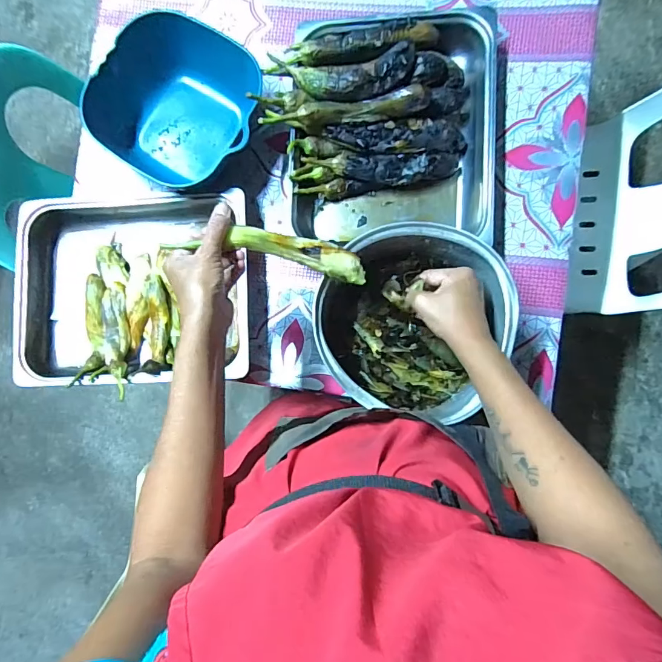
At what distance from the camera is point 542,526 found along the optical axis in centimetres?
35.1

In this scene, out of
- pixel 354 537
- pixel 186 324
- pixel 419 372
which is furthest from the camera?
pixel 419 372

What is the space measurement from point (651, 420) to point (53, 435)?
1843mm

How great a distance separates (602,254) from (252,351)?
0.777 metres

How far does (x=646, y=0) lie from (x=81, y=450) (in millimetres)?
2261

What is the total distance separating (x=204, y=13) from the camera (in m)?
0.634

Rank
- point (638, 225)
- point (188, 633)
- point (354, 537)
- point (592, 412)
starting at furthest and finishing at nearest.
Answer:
point (592, 412) > point (638, 225) > point (354, 537) > point (188, 633)

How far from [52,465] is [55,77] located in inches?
46.52

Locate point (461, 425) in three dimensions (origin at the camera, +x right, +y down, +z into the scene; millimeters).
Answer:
(123, 93, 415)

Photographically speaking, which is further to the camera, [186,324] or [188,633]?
[186,324]

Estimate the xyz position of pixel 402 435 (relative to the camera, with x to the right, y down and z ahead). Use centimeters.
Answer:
(5.9, 9.1, 36.4)

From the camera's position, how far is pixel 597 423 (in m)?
1.341

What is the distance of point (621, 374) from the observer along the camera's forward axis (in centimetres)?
130.5

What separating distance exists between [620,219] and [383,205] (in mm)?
606

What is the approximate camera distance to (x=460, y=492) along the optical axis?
338mm

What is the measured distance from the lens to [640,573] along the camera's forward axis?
297 millimetres

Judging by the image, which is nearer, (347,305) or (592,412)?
(347,305)

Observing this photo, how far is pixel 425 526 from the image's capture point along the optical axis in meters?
0.250

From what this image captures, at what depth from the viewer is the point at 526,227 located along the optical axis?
0.599 meters

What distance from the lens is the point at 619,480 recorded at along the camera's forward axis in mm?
1275

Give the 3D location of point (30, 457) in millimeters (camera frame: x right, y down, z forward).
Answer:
(-1023, 433, 1326)

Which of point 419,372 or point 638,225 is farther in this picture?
point 638,225

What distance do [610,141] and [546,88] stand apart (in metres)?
0.412
